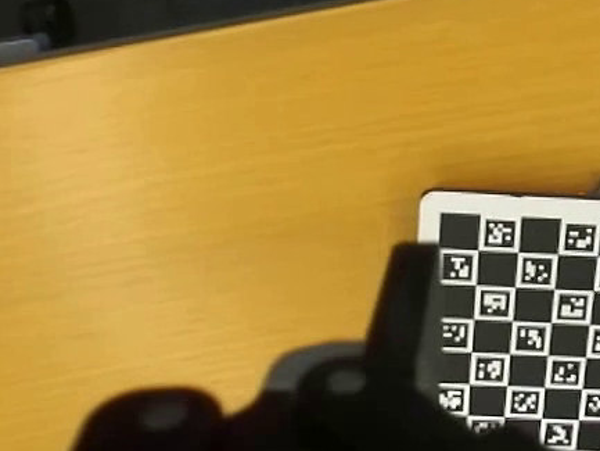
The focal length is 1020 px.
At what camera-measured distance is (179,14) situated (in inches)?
62.96

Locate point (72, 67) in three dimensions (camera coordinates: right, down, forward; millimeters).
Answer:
(-109, -79, 532)

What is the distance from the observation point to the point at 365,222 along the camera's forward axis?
0.530 m

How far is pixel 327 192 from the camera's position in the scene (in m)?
0.528

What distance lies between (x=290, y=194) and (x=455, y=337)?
0.368ft

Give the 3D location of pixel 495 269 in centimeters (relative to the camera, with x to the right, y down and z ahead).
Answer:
(9.7, 2.3, 50.6)

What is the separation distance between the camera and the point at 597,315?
508 mm

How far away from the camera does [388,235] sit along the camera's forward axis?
53.1cm

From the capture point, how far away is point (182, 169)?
53.9cm

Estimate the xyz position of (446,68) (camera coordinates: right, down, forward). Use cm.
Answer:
(7.1, -7.7, 49.2)

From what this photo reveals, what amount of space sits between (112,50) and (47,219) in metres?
0.098

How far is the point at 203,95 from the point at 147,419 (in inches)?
16.53

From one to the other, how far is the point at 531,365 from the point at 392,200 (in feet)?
0.373

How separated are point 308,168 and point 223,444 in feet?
1.360

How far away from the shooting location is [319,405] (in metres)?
0.114

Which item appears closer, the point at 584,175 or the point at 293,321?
the point at 584,175

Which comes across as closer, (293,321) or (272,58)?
(272,58)

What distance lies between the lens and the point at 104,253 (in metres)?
0.566

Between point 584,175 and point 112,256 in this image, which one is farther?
point 112,256

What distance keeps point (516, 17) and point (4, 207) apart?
27.9cm

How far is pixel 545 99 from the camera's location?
1.599 ft
